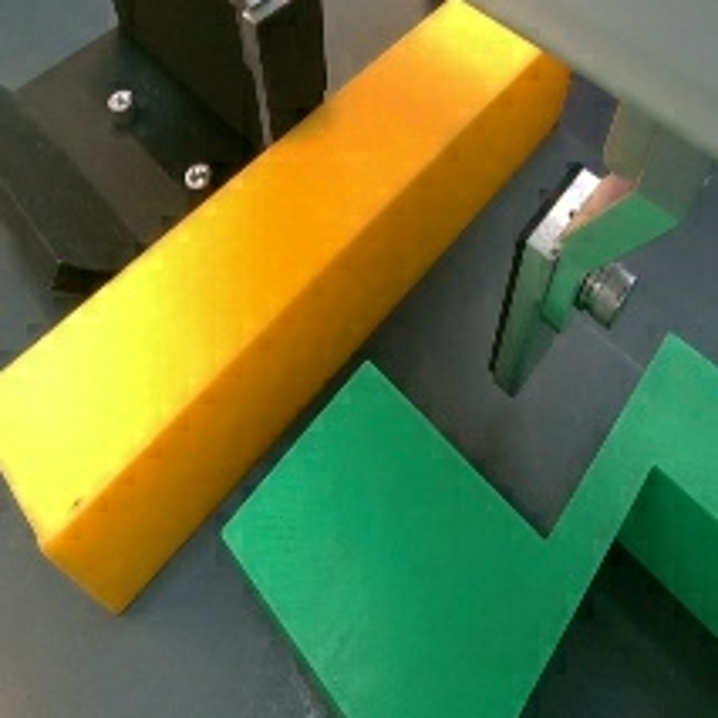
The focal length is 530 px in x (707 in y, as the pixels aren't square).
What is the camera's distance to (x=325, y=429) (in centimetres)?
11.9

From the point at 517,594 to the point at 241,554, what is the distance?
0.06m

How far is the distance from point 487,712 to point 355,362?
87 millimetres

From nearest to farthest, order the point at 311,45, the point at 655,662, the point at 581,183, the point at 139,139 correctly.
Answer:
the point at 581,183 → the point at 655,662 → the point at 311,45 → the point at 139,139

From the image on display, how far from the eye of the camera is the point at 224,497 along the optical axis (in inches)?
5.71

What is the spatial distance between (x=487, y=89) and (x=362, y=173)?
4.7cm

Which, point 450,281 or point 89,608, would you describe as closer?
point 89,608

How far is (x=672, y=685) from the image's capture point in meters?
0.12

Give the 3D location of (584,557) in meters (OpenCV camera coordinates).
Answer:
(0.045, 0.030, 0.104)

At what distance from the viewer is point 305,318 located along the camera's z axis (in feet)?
0.44

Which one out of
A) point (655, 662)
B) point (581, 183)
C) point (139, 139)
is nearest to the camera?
point (581, 183)

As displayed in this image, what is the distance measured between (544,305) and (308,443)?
5.5cm

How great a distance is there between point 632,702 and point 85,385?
0.14 m

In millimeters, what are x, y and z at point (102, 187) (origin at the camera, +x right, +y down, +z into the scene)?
(-93, -47, 191)

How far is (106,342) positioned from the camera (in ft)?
0.41

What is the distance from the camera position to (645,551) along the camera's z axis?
0.13m

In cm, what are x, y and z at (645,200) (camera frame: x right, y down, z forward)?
(4.4, -1.8, 7.9)

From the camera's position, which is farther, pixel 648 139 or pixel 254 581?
pixel 254 581

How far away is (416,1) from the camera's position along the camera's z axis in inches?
9.81

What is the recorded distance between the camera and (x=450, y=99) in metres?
0.16

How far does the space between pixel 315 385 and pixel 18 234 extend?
8.7 centimetres

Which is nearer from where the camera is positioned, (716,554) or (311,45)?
(716,554)

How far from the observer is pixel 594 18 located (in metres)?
0.05
